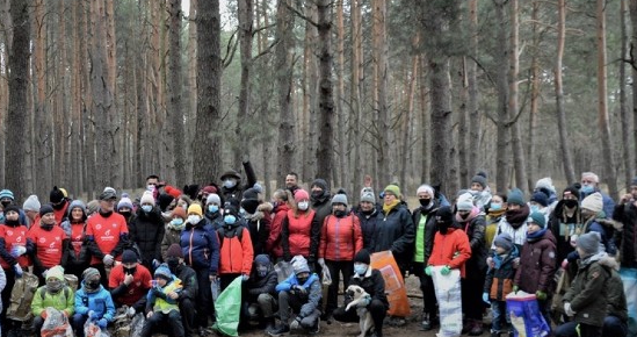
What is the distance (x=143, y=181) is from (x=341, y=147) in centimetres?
1616

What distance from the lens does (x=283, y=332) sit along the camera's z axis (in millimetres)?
9262

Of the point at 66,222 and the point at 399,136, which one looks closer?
the point at 66,222

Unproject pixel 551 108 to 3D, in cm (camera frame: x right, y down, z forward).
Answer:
(1373, -358, 3959)

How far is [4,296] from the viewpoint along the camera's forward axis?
8.92m

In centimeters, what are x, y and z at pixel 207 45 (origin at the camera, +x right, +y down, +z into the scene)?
(-199, -219, 1135)

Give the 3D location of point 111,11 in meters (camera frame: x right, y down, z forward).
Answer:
(-7.79, -5.93, 23.60)

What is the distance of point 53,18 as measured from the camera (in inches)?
1406

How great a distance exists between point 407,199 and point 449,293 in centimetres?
2430

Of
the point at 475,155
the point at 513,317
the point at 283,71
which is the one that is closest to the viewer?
the point at 513,317

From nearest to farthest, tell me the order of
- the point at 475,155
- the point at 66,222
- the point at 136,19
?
the point at 66,222, the point at 475,155, the point at 136,19

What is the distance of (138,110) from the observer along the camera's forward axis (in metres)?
28.8

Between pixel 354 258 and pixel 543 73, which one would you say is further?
pixel 543 73

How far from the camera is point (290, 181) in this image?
11.3 m

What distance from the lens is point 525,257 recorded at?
8.02 m

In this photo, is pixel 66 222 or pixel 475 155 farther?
pixel 475 155

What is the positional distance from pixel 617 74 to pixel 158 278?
34365mm

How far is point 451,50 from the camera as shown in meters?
11.5

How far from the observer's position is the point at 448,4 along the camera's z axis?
11.4 meters

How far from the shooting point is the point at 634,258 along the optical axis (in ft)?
25.7

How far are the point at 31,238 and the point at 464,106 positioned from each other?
15952 mm

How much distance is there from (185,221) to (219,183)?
236 cm

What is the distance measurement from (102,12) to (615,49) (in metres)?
22.9
